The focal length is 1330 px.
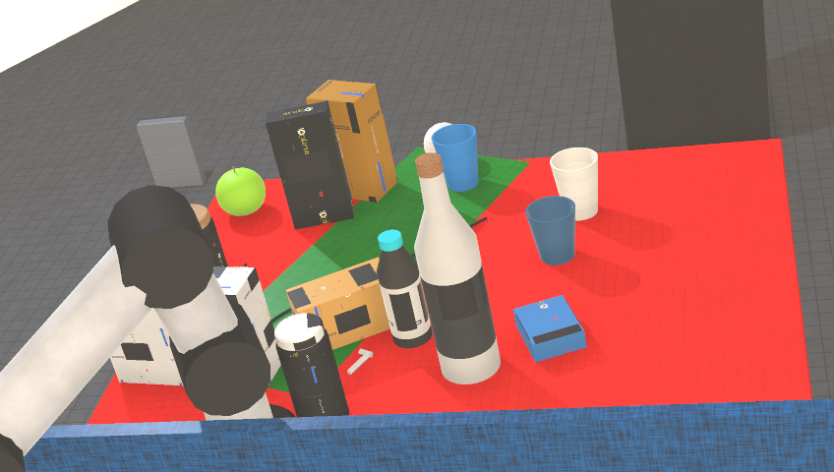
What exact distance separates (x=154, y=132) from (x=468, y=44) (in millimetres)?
1207

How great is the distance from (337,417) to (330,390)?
216 mm

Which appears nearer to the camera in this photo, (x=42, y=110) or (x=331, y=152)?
(x=331, y=152)

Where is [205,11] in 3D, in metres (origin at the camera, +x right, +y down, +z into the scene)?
(-0.866, -0.919, 5.433)

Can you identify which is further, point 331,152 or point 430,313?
point 331,152

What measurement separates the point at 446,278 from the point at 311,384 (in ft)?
0.667

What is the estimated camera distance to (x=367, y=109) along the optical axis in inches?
79.38

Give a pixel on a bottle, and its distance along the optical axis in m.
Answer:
(402, 292), 1.688 m

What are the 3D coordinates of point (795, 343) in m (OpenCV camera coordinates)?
(0.454, 0.129, 1.597)

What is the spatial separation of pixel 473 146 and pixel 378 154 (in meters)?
0.152

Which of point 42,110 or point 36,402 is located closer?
point 36,402

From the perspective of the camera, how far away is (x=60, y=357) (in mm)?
1362

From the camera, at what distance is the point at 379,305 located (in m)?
1.755

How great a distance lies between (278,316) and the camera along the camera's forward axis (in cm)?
185.0

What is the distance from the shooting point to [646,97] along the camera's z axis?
145.81 inches

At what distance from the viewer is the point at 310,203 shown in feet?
6.650

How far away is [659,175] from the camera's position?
1985 mm

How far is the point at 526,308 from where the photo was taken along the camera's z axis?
1712 mm
